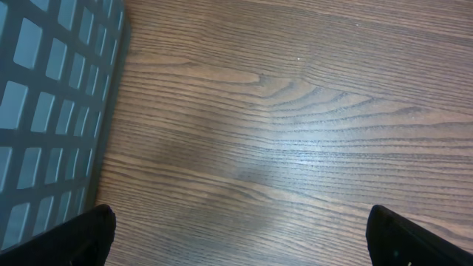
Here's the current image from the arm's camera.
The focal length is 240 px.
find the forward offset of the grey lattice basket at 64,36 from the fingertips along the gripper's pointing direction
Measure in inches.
4.1 inches
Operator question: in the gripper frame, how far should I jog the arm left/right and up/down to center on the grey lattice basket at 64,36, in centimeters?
left by 11.8 centimeters and up by 6.0 centimeters
